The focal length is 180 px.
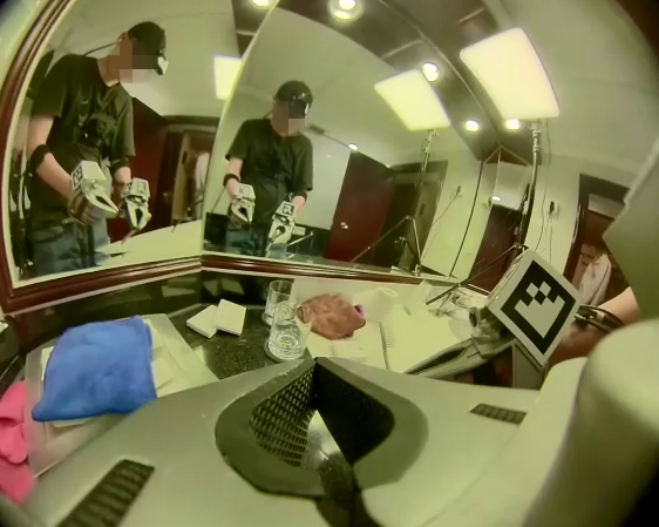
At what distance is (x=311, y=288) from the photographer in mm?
498

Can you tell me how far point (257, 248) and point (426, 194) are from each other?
174.0 centimetres

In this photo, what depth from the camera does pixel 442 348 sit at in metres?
0.49

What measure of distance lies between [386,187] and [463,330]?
195.9 cm

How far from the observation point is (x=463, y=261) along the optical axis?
136.3cm

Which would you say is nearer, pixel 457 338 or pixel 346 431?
pixel 346 431

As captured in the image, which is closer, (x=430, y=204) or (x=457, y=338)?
(x=457, y=338)

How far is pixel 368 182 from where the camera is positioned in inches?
80.59

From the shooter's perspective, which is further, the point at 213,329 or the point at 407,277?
the point at 407,277

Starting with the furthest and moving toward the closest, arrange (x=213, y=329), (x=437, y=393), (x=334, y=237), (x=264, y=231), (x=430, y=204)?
(x=334, y=237), (x=430, y=204), (x=264, y=231), (x=213, y=329), (x=437, y=393)

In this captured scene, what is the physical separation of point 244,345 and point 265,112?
2002 mm

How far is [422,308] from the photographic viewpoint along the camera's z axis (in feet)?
2.61

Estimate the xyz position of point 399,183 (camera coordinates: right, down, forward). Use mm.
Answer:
(900, -1018, 2111)

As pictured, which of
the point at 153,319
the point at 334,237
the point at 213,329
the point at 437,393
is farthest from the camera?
the point at 334,237

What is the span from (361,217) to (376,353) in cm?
190.7

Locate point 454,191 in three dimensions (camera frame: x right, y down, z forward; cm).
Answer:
(118.6, -67.7, 145.3)

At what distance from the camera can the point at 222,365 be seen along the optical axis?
9.39 inches

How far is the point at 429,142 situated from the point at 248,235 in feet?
4.14

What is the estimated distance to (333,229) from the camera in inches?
79.60

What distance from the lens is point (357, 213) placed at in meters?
2.08

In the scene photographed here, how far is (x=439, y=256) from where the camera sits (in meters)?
1.54

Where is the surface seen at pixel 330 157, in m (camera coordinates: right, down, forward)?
(0.024, -1.214, 1.873)

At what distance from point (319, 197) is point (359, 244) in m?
0.75
